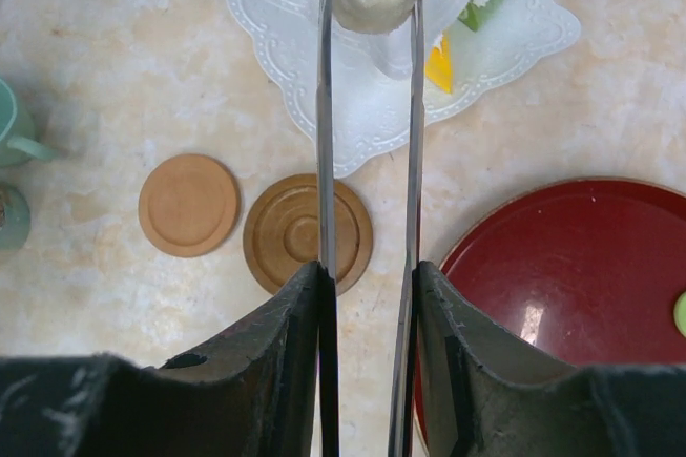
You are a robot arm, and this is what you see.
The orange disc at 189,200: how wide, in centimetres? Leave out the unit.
8.9
